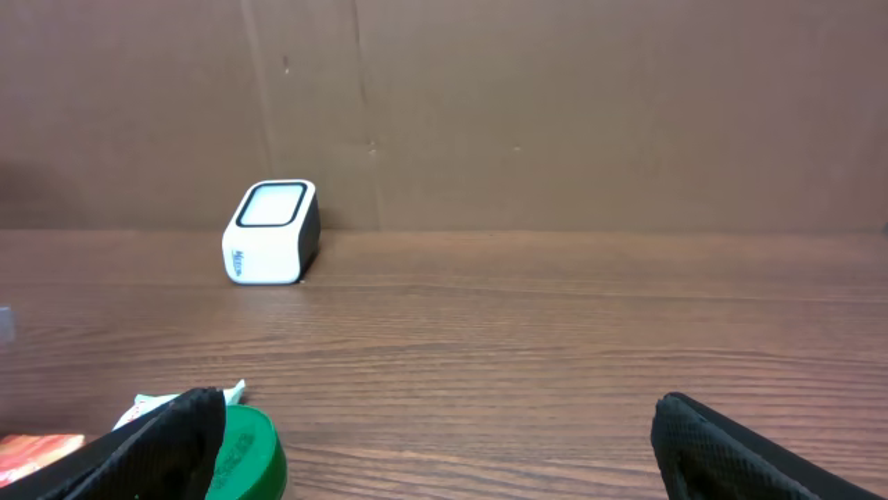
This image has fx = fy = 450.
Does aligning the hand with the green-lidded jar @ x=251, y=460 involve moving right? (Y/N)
N.
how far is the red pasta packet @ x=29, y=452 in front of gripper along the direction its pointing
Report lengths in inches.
About 5.2 in.
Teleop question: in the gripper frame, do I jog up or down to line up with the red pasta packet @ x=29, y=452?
Down.
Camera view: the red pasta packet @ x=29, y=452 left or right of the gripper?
Left.
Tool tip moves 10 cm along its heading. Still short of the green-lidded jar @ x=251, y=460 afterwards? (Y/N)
N.
